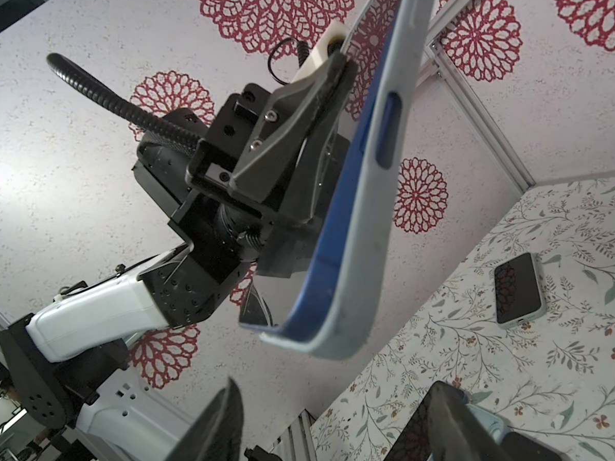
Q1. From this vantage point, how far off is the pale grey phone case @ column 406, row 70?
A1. 91 mm

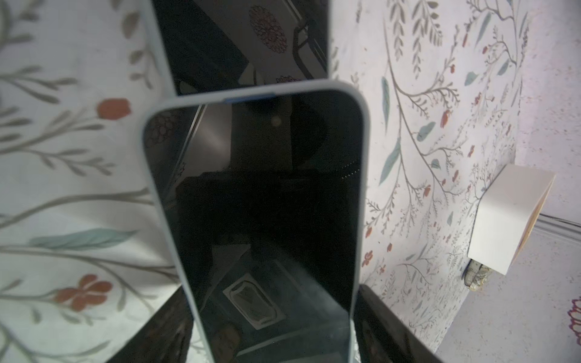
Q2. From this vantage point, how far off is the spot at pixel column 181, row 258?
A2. 77 mm

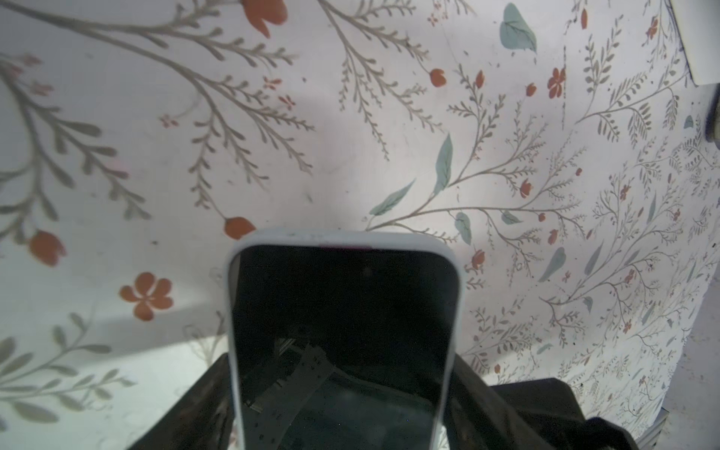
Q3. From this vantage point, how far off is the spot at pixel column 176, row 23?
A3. 79 mm

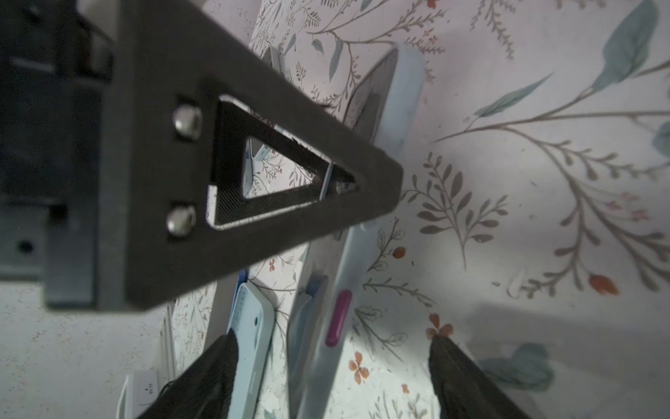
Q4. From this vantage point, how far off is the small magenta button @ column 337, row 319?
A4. 87 mm

